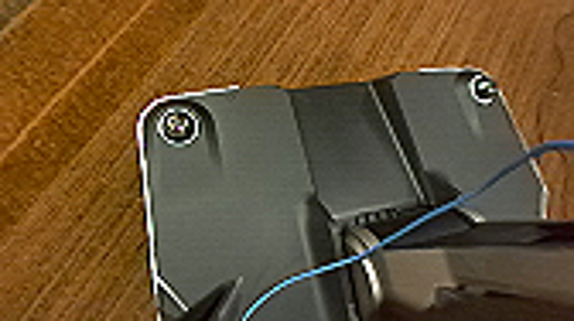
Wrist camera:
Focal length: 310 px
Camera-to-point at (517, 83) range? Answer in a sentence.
The point at (517, 83) is at a depth of 1012 millimetres.
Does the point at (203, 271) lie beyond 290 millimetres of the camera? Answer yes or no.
yes
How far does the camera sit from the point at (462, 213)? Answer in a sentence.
In camera coordinates, the point at (462, 213) has a depth of 418 millimetres.
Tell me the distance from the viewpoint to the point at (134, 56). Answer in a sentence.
The camera depth at the point at (134, 56) is 714 millimetres.
